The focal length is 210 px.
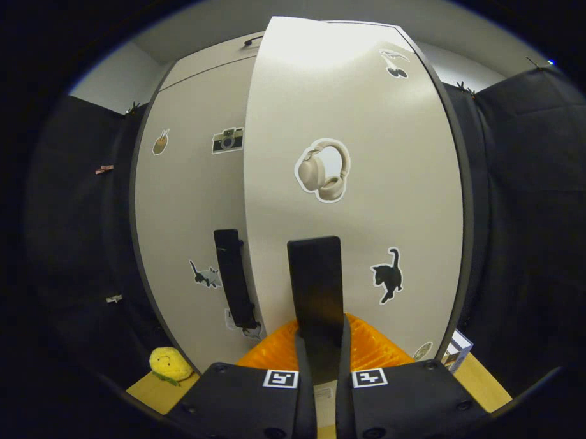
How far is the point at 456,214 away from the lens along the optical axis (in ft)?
0.561

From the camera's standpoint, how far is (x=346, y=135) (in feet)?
0.497

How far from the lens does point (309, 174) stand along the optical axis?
5.70 inches

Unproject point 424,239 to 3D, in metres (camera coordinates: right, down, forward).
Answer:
(0.127, 0.022, 0.169)

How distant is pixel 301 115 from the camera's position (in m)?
0.140

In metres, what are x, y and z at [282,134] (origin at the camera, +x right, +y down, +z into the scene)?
(-0.010, -0.069, 0.137)

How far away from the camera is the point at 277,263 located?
13.6 centimetres

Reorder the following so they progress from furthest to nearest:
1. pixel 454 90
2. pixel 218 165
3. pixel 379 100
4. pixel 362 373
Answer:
1. pixel 454 90
2. pixel 218 165
3. pixel 379 100
4. pixel 362 373

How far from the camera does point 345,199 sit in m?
0.154

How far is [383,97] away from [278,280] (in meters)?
0.213

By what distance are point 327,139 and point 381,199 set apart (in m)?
0.072

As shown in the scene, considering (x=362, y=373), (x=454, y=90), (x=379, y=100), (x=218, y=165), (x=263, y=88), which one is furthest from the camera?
(x=454, y=90)

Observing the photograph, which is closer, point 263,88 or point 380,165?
point 263,88

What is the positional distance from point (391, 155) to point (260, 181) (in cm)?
11.7

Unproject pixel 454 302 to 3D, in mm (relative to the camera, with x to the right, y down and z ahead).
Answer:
(199, 122, 178)

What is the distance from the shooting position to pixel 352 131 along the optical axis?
153 millimetres

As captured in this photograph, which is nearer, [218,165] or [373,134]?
[373,134]

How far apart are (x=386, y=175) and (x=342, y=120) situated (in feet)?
0.219

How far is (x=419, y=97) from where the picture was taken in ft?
0.535

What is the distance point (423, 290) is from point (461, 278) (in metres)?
0.068

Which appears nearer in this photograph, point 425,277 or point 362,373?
point 362,373

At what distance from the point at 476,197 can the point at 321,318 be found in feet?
2.896

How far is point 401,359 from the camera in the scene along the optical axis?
0.219ft
